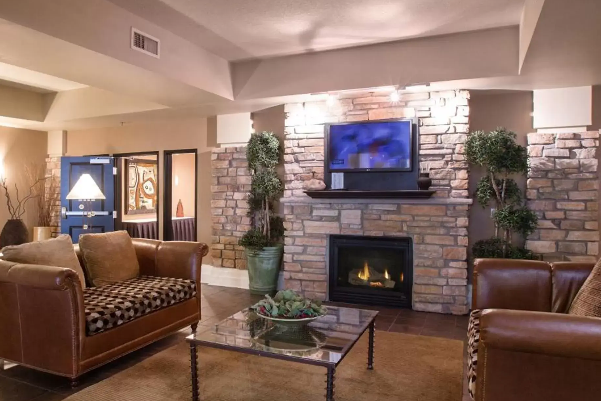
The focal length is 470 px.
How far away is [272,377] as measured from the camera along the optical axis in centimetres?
312

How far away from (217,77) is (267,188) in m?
1.40

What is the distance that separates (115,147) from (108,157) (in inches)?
8.7

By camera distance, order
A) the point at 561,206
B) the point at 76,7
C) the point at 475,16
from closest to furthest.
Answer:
the point at 76,7 < the point at 475,16 < the point at 561,206

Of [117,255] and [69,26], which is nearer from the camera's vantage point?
[69,26]

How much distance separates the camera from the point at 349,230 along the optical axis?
214 inches

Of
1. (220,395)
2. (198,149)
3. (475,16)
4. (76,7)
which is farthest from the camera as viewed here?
(198,149)

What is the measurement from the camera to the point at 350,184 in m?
5.46

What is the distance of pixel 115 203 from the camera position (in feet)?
23.3

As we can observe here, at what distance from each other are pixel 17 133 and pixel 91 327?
5.61m

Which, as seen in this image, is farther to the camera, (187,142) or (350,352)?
(187,142)

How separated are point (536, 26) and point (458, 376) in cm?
235

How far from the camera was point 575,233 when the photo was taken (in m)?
4.90

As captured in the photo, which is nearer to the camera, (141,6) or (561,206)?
(141,6)

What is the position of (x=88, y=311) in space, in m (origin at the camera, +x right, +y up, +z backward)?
(-1.38, -0.72, -2.94)

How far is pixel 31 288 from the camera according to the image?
2.85m

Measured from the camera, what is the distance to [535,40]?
3.50 meters

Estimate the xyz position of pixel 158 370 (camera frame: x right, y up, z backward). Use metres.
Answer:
(-0.98, -1.17, -3.15)

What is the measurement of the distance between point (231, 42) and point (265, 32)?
430 millimetres

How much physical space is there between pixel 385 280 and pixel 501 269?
2294mm

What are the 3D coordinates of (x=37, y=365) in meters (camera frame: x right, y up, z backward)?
(-1.70, -1.06, -2.89)

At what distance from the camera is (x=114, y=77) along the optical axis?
427 cm

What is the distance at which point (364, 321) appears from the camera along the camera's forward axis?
125 inches
